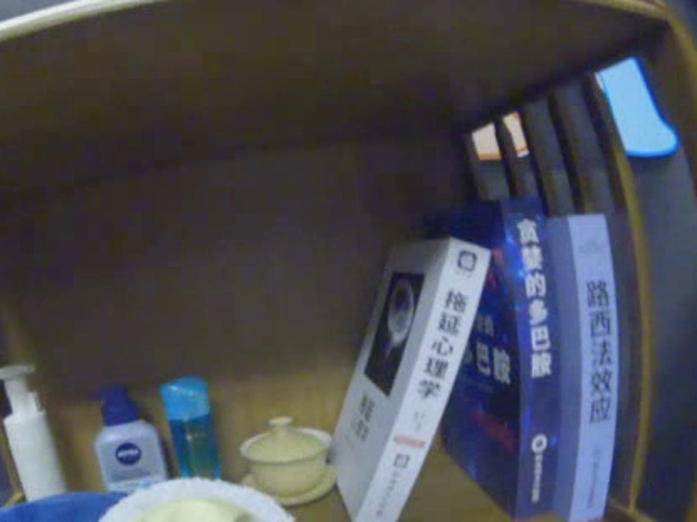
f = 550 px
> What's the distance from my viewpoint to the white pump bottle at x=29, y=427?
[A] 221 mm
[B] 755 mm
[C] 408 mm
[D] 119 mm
C
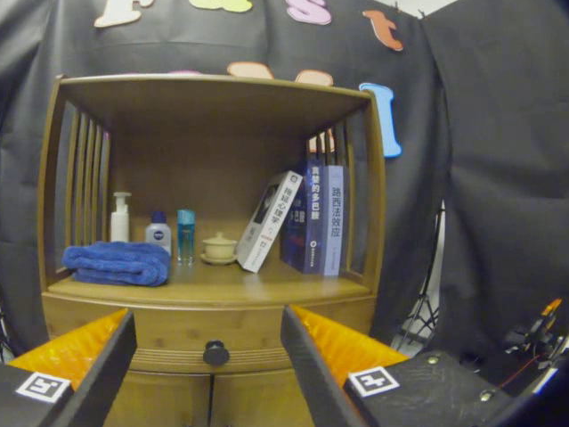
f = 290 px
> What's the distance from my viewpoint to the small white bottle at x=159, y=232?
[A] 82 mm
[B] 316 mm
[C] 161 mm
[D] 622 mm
D
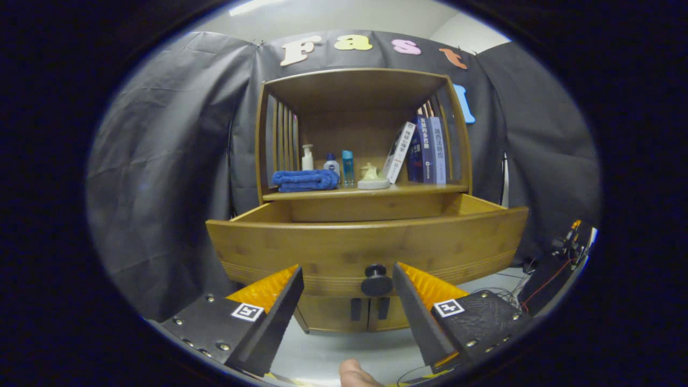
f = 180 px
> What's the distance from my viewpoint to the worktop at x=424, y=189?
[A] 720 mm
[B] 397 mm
B
